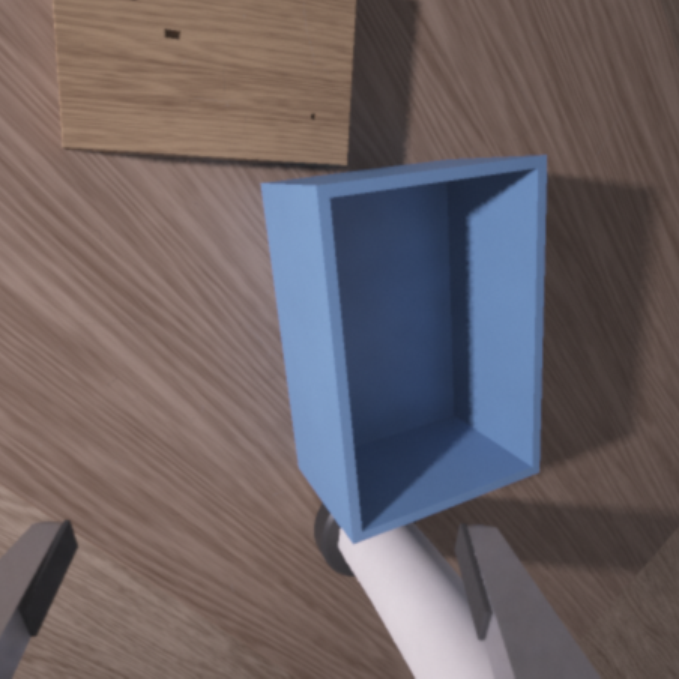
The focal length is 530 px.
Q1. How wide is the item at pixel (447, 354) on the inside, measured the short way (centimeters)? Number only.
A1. 14

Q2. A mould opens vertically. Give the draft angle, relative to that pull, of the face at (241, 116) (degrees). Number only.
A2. 90

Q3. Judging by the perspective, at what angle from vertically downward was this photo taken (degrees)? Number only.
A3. 30

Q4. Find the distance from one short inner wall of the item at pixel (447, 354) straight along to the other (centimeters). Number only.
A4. 21

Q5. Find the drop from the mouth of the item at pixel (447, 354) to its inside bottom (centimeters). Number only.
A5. 9

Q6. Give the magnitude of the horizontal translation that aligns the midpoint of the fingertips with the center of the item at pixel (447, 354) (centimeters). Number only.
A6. 17

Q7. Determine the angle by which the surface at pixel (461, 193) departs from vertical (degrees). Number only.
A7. 0

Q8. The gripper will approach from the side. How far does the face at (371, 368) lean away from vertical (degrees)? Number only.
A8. 90

